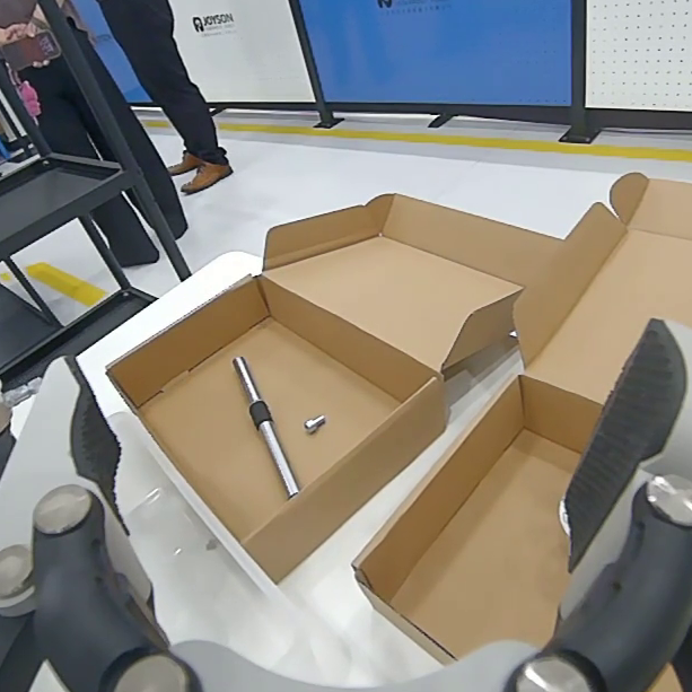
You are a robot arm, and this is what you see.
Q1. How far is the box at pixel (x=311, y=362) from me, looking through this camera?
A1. 23.7 in

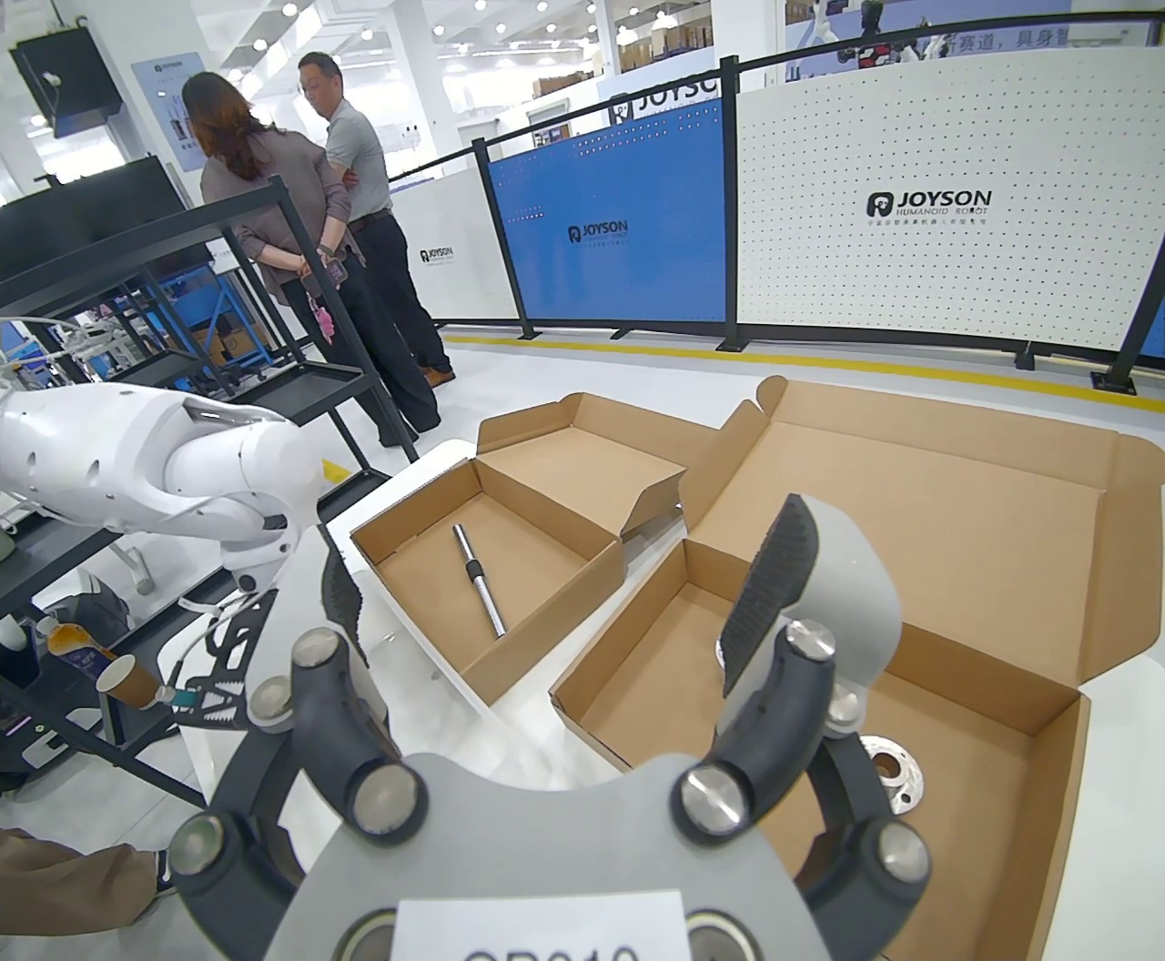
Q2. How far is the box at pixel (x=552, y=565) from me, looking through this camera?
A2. 21.2 in

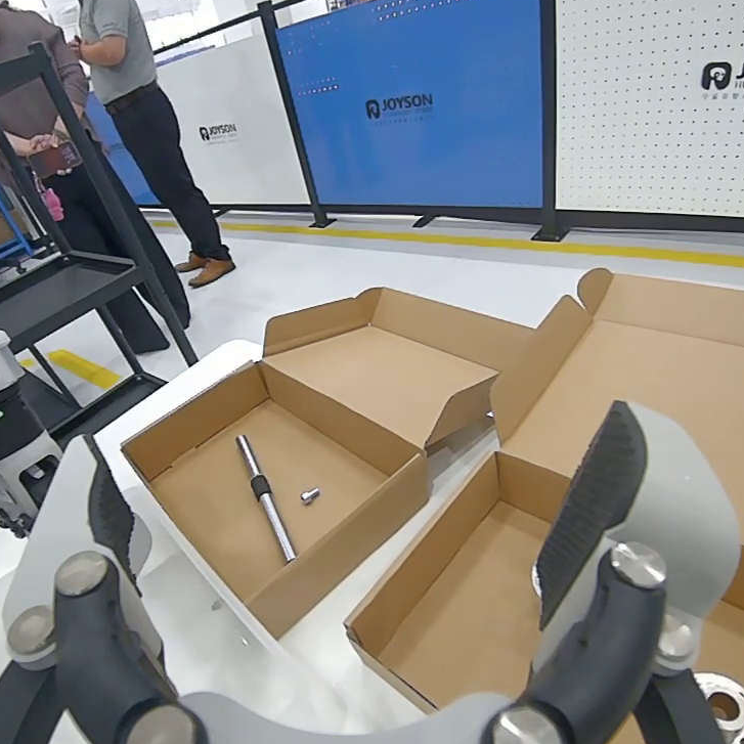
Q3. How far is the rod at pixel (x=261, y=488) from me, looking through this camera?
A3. 21.4 in

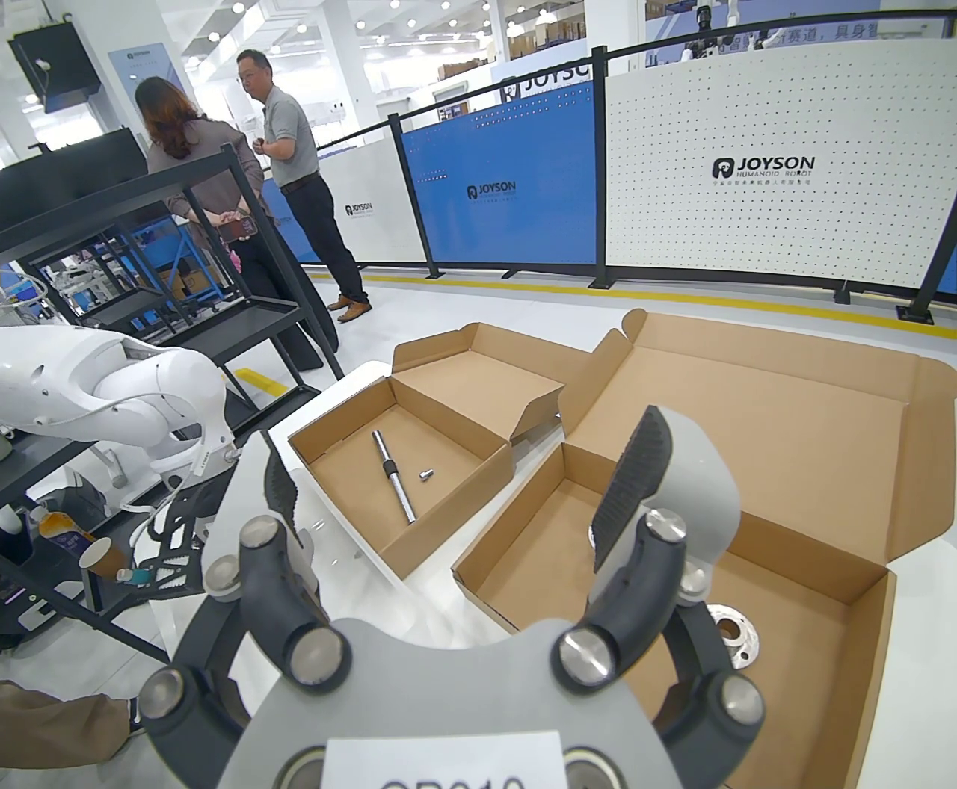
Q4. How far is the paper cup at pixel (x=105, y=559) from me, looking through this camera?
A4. 26.1 in

